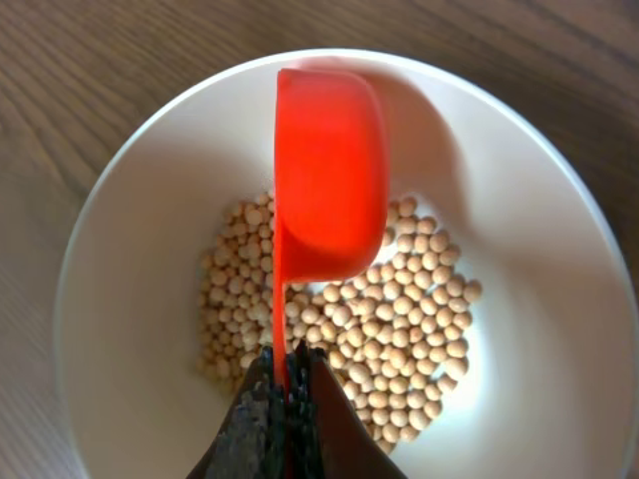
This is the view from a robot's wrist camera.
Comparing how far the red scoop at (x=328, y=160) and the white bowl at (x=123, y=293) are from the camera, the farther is the white bowl.
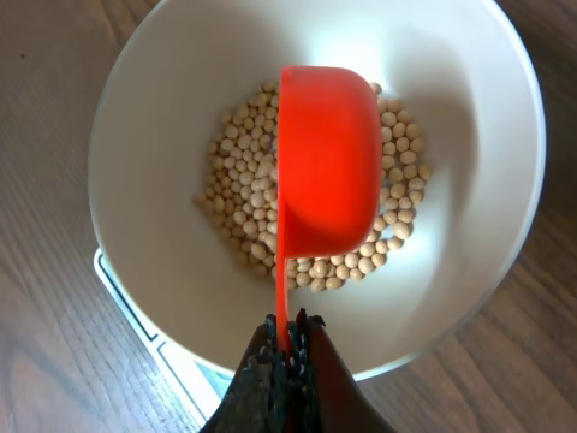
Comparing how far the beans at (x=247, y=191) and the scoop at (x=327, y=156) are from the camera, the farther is the beans.
